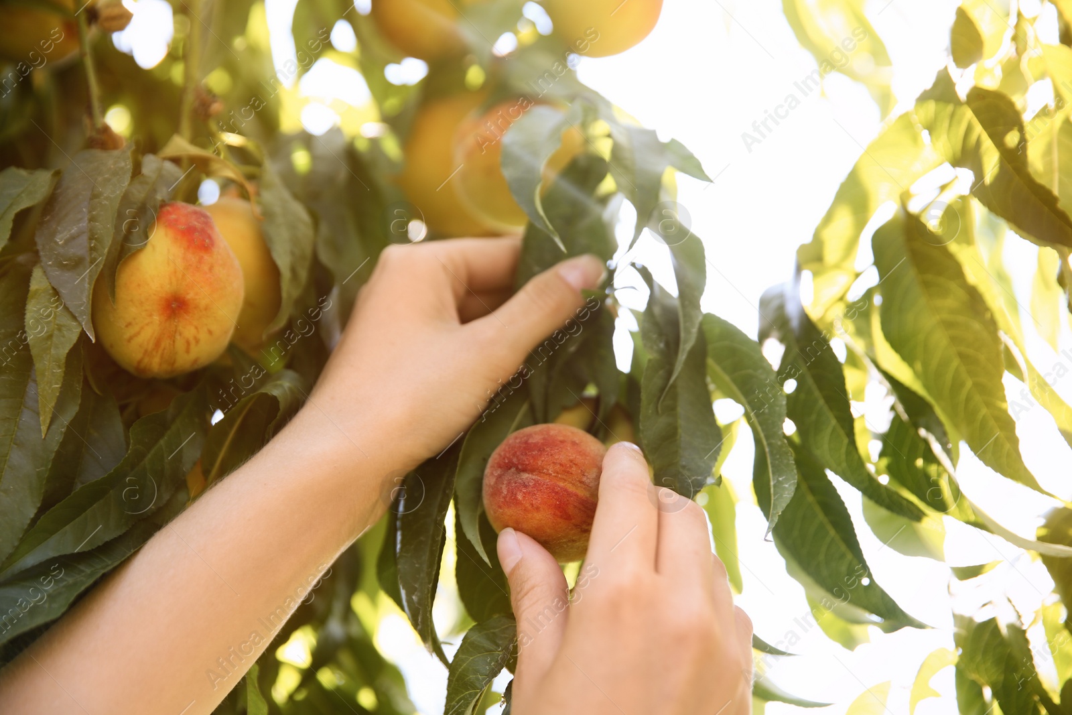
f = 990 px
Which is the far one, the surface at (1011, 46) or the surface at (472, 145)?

The surface at (472, 145).

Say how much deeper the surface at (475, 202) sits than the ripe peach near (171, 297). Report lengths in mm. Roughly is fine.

Around 128 mm.

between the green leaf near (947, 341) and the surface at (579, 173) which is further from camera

The surface at (579, 173).

